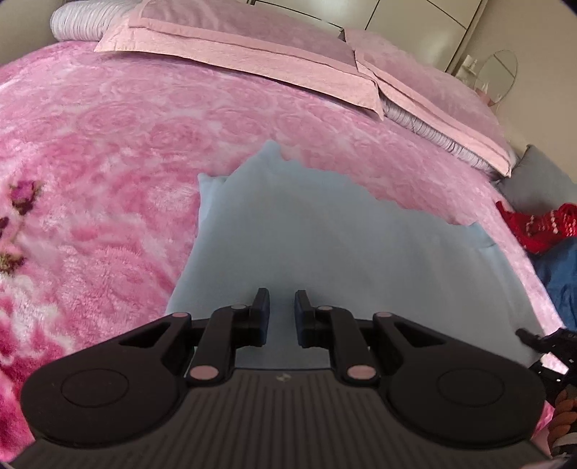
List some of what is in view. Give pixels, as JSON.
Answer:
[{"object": "light blue garment", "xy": [325, 245]}, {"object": "dark blue cloth", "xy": [563, 281]}]

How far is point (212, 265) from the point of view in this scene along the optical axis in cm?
16.5

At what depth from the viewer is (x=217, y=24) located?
0.48 meters

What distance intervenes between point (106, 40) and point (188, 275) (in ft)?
2.05

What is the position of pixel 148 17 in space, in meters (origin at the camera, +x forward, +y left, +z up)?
(0.409, 0.307, 0.485)

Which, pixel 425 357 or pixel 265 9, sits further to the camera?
pixel 265 9

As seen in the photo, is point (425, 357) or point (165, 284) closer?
point (425, 357)

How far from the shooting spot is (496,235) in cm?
48.8

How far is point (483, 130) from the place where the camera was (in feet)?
2.33

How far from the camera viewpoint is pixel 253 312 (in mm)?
105

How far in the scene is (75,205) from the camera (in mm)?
174

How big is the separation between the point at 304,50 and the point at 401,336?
652mm

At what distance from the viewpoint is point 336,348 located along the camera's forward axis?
72 mm

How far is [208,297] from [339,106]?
0.62 metres

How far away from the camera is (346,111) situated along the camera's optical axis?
2.016 feet

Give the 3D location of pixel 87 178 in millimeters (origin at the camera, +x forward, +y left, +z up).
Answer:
(198, 180, 48)

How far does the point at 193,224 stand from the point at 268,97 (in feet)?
1.32

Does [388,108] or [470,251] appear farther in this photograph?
[388,108]
